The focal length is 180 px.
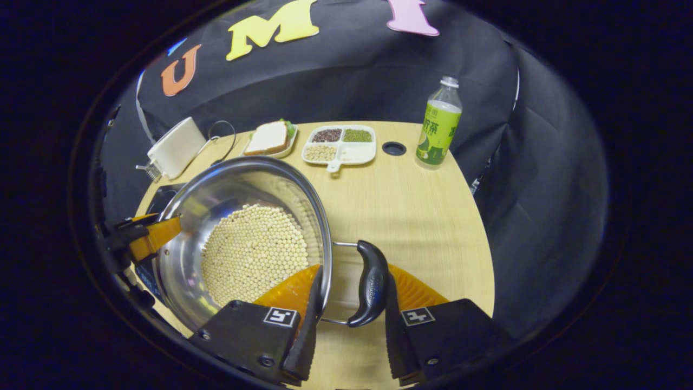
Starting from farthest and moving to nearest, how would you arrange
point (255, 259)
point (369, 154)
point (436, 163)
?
point (369, 154) → point (436, 163) → point (255, 259)

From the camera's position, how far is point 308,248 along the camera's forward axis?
7.26 inches

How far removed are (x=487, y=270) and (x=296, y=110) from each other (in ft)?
2.420

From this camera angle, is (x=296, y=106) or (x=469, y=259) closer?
(x=469, y=259)

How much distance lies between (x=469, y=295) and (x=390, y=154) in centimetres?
34.4

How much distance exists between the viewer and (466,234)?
0.758ft

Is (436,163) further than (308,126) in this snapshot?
No

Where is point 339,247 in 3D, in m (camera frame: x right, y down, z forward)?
(-0.013, 0.078, 0.243)

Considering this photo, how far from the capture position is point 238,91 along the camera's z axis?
432mm

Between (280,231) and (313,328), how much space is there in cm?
16.4

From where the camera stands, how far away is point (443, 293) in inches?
7.06

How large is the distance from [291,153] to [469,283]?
1.538 feet

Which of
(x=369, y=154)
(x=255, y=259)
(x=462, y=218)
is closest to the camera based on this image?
(x=255, y=259)

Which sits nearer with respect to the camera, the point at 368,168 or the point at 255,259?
the point at 255,259

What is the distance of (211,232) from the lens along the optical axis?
0.207 metres

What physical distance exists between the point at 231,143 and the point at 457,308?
26.51 inches

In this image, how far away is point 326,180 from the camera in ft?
1.087

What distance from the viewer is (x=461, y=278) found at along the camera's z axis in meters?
0.188

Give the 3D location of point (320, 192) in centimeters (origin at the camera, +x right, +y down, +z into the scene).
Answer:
(-5.0, -1.6, 31.4)

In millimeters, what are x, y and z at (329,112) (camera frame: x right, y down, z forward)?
(-68, -358, 556)

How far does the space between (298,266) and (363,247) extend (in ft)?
0.318

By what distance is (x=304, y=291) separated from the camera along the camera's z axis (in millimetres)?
92

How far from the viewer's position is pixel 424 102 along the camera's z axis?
19.39 inches
